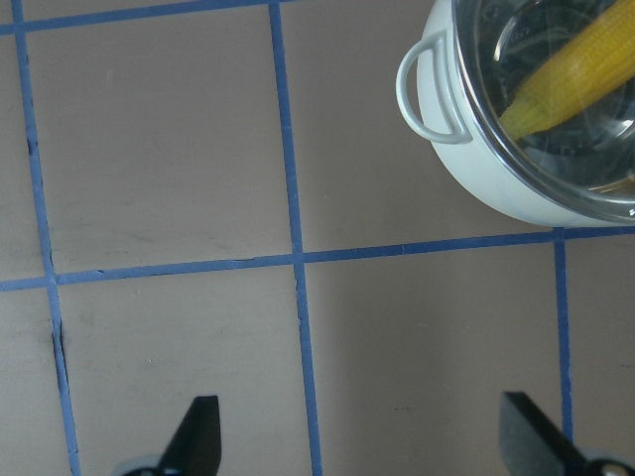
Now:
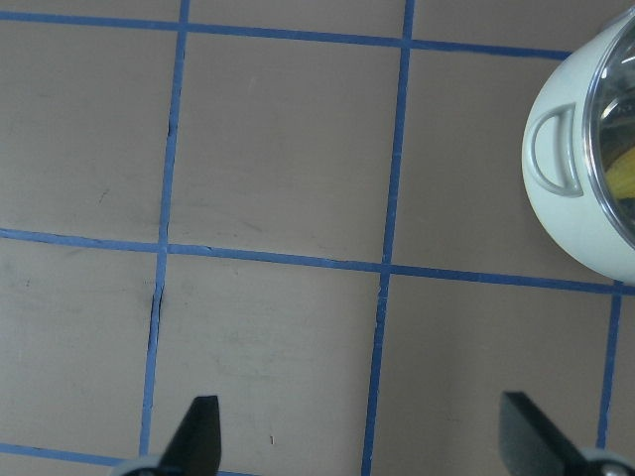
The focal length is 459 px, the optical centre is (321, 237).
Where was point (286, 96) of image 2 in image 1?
[150, 85]
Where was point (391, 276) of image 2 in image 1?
[305, 265]
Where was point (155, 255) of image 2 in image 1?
[44, 289]
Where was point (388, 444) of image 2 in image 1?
[337, 447]
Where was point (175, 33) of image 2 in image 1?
[11, 36]
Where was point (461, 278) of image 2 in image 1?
[383, 253]
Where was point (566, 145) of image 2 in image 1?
[445, 85]
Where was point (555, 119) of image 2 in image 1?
[430, 54]
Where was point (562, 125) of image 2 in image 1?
[436, 59]
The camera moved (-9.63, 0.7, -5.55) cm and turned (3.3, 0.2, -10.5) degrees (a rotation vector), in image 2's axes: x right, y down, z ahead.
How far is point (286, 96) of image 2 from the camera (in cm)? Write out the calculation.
Same point in image 1: (150, 85)
Lens distortion: small
Corrected for the turn = (150, 85) rotated by (-3.3, -0.2, 10.5) degrees = (179, 85)
Shift in x = 179 - 286 = -107 px
Pixels from centre = 179 - 321 = -142 px
Depth = (focal length × move right - pixels from centre × move ahead) / shift = (459 × (-9.63) - (-142) × (-5.55)) / (-107) = (-4420.17 - 788.1) / (-107) = -5208.27 / (-107) = 48.7 cm
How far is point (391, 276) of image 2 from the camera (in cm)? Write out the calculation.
Same point in image 1: (305, 265)
Lens distortion: small
Corrected for the turn = (305, 265) rotated by (-3.3, -0.2, 10.5) degrees = (296, 288)
Shift in x = 296 - 391 = -95 px
Pixels from centre = 296 - 321 = -25 px
Depth = (focal length × move right - pixels from centre × move ahead) / shift = (459 × (-9.63) - (-25) × (-5.55)) / (-95) = (-4420.17 - 138.75) / (-95) = -4558.92 / (-95) = 48.0 cm
